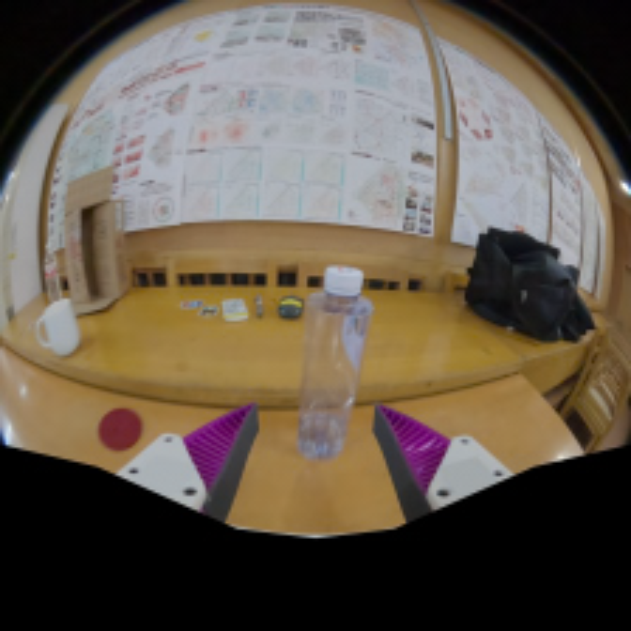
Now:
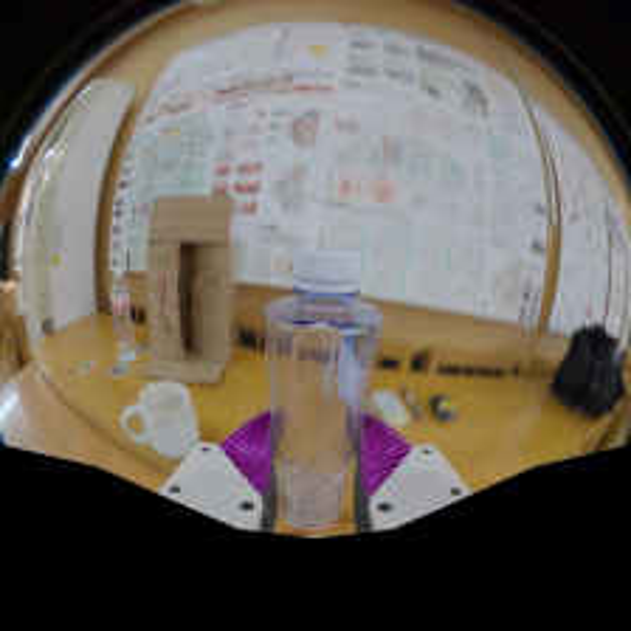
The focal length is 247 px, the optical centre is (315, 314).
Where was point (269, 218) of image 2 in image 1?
[147, 175]
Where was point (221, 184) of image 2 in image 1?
[116, 159]
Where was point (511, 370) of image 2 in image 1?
[407, 283]
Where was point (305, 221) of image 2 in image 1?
[172, 170]
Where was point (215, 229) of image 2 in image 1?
[102, 192]
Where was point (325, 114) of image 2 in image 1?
[194, 84]
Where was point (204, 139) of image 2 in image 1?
[108, 129]
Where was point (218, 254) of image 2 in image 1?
[105, 210]
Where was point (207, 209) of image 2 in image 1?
[97, 180]
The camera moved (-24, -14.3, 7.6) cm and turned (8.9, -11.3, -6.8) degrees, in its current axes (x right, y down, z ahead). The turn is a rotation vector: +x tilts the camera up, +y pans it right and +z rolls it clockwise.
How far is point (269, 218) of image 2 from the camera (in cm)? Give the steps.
Same point in image 1: (147, 175)
Lens distortion: too large to triangulate
Depth ≈ 63.0 cm
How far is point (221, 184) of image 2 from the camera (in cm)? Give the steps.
Same point in image 1: (116, 159)
Lens distortion: too large to triangulate
Depth ≈ 61.8 cm
